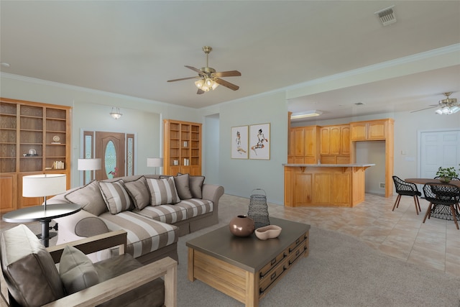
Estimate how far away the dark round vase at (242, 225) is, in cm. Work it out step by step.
Endpoints: (229, 225), (254, 225)
True span ≈ 25.5 cm
Span in pixels = 254 − 229 = 25 px
Focal length ≈ 220 px
Distance = focal length × true span / span in pixels = 220 × 25.5 / 25 = 224.4 cm
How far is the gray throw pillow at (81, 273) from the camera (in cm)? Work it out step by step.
Endpoints: (67, 246), (83, 289)
True span ≈ 25.2 cm
Span in pixels = √((83 − 67)² + (289 − 246)²) = 46 px
Distance = focal length × true span / span in pixels = 220 × 25.2 / 46 = 120.5 cm
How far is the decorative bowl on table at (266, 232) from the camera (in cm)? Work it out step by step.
Endpoints: (255, 234), (281, 229)
True span ≈ 27.2 cm
Span in pixels = √((281 − 255)² + (234 − 229)²) = 26 px
Distance = focal length × true span / span in pixels = 220 × 27.2 / 26 = 230.2 cm
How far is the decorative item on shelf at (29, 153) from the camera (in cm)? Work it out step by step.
Endpoints: (22, 154), (38, 154)
True span ≈ 32.8 cm
Span in pixels = 38 − 22 = 16 px
Distance = focal length × true span / span in pixels = 220 × 32.8 / 16 = 451.0 cm
